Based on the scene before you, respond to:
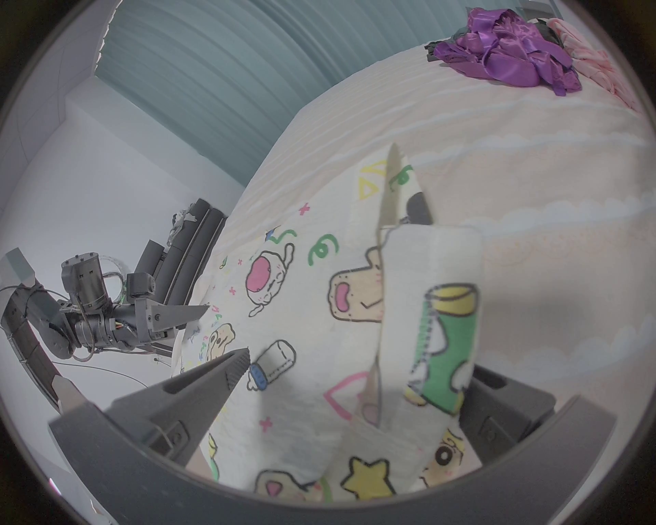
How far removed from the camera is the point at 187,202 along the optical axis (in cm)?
160.4

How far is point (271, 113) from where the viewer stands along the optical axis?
3.954 feet

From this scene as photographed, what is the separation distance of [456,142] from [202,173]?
2246 millimetres

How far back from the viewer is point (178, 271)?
1341 mm

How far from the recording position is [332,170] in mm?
214

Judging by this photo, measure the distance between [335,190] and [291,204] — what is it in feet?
0.513

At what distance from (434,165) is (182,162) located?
7.419 ft

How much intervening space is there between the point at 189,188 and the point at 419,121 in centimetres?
210.2

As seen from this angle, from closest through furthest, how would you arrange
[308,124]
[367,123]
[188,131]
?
[367,123], [308,124], [188,131]

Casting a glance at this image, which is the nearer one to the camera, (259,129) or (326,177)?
(326,177)

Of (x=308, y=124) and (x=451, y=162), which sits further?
(x=308, y=124)

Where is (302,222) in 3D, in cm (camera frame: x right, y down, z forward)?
(-1.5, -2.5, 10.6)

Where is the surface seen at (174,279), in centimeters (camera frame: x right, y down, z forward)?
(-140.5, 14.9, 130.6)

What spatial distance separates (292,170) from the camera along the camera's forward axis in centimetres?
31.2

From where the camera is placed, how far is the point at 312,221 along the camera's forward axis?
10.3 centimetres

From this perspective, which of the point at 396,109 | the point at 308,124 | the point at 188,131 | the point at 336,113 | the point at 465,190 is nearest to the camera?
the point at 465,190

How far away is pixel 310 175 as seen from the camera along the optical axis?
24.9 cm

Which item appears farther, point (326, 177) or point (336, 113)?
point (336, 113)

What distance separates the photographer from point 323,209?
9.9 cm

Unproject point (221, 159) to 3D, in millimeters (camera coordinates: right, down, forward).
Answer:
(-1190, -1162, 1616)

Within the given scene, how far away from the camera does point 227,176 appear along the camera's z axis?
70.51 inches

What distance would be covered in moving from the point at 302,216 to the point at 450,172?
0.115m

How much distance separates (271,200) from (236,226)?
0.145m
